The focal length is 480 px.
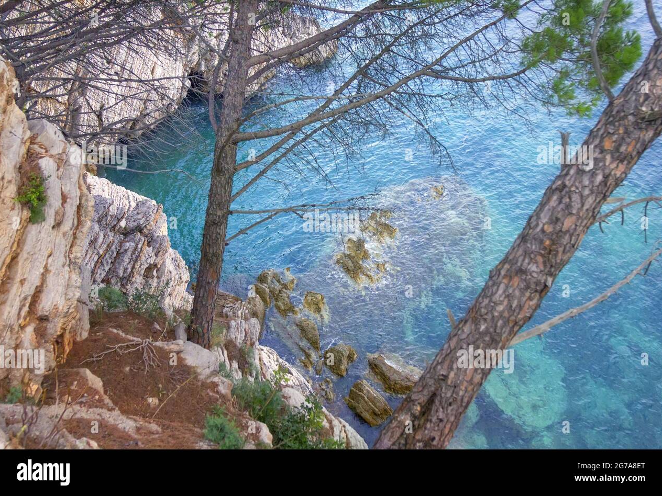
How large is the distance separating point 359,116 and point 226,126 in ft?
8.04

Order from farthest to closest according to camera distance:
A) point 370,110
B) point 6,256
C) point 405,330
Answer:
point 405,330 → point 370,110 → point 6,256

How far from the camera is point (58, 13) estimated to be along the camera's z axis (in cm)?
817

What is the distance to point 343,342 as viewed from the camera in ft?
51.9

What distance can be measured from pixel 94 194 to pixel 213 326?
21.3 feet

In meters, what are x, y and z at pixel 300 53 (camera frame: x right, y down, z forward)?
(-0.51, -3.23, 7.92)

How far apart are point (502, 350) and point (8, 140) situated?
245 inches

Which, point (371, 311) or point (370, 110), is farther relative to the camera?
point (371, 311)

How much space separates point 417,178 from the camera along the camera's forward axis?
854 inches

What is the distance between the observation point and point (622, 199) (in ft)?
14.9

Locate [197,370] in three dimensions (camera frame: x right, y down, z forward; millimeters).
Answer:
(-1991, 1828, 7106)

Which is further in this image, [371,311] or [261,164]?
[261,164]

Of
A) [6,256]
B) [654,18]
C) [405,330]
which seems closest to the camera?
[654,18]

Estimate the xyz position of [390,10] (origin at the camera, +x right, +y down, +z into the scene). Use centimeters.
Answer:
(101, -398, 800)

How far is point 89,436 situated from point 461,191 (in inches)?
723

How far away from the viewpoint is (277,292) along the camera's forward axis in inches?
687

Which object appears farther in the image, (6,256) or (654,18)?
(6,256)

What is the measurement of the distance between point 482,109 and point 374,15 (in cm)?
1801

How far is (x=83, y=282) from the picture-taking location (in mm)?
8032

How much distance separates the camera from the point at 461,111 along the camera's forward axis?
80.4ft

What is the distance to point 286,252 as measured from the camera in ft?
63.6

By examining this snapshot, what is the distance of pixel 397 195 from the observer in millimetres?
20797

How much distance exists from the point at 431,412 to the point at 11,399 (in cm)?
457
